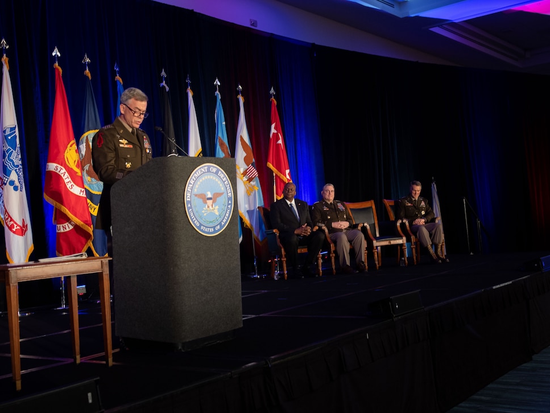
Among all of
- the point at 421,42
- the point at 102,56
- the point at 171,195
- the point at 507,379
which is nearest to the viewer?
the point at 171,195

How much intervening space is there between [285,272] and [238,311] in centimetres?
369

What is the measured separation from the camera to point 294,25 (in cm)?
835

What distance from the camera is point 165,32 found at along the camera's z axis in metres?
6.37

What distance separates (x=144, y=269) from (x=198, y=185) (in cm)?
38

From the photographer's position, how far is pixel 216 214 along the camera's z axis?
2.24 meters

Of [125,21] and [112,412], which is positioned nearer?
[112,412]

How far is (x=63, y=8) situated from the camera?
17.9ft

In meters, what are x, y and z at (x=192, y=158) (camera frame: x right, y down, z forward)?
(-0.31, -0.18, 2.13)

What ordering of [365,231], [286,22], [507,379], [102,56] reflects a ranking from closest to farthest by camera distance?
1. [507,379]
2. [102,56]
3. [365,231]
4. [286,22]

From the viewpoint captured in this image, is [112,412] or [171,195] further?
[171,195]

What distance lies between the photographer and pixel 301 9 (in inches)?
334

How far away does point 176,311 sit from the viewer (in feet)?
6.81

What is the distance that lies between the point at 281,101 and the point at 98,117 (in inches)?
120

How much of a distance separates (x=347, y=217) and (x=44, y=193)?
345cm

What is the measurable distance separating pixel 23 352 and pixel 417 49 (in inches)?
380

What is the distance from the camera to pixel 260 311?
3276 millimetres

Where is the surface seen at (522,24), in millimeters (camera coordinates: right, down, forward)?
(4030, -2956, 9389)

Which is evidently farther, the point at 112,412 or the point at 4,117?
the point at 4,117

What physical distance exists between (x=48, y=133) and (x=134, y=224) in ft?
11.3

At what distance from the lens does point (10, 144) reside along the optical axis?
4.65m

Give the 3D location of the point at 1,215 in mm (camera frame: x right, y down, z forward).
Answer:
(-2220, 69, 4600)

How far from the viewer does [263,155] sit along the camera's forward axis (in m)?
7.53
